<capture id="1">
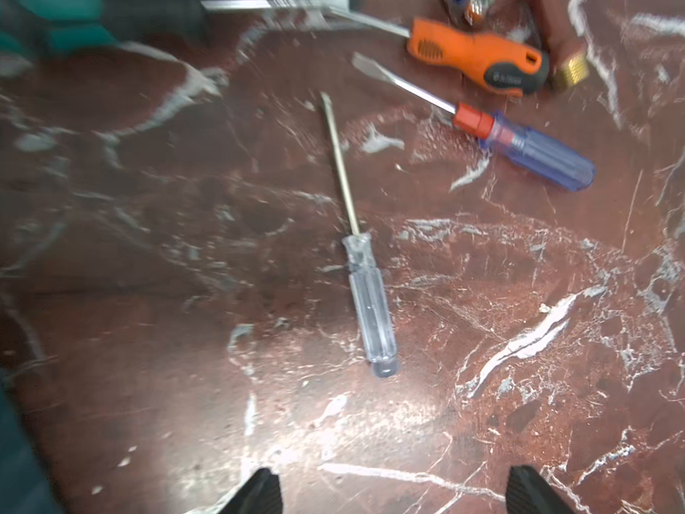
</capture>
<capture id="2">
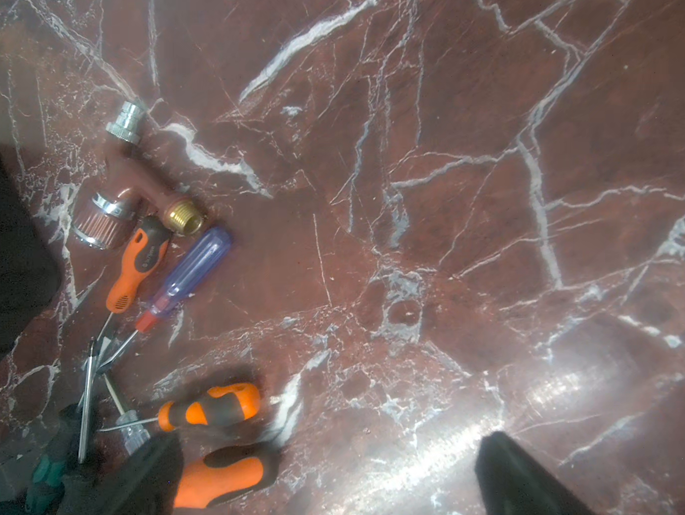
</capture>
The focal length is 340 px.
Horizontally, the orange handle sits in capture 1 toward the right.
